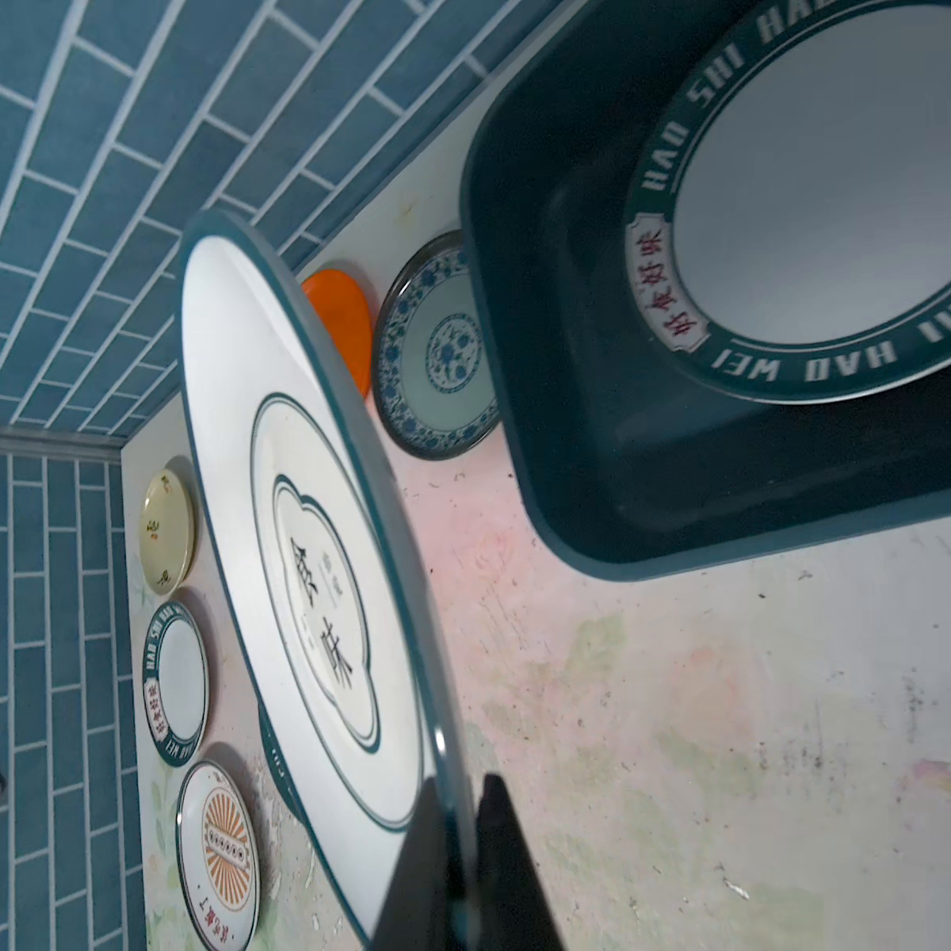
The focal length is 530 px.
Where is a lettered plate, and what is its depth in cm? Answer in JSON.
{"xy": [890, 166], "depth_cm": 22.1}
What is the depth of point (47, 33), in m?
0.332
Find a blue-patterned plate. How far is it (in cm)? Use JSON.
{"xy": [436, 394], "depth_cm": 40.1}
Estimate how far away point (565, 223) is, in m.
0.331
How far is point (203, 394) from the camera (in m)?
0.183
